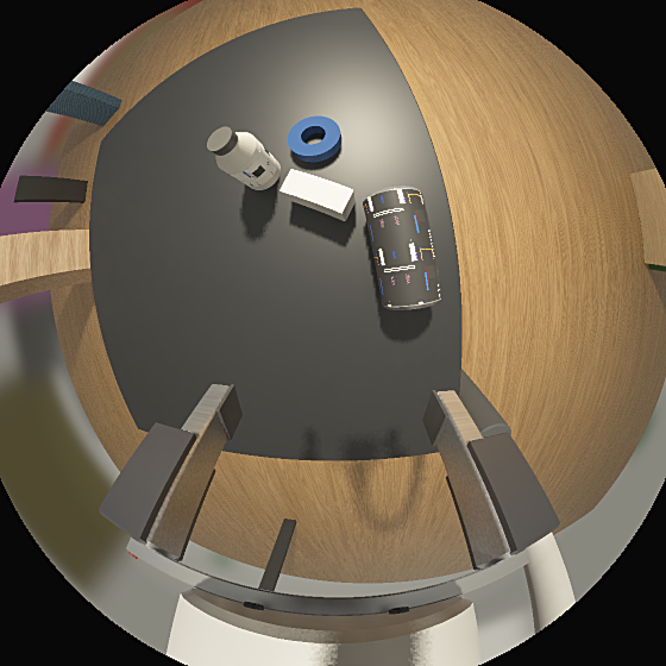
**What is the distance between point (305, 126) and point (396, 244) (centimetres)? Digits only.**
21

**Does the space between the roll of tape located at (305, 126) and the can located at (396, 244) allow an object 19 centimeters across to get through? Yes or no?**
no

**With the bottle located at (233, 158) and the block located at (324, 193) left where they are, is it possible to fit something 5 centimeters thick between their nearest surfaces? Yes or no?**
no

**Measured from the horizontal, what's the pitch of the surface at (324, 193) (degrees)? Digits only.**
0

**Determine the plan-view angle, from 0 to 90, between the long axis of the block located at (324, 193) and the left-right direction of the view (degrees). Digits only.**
25

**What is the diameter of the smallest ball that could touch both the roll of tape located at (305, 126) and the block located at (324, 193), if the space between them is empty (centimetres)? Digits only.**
3

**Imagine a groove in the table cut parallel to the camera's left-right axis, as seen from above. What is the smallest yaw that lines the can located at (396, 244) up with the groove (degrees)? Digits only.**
79

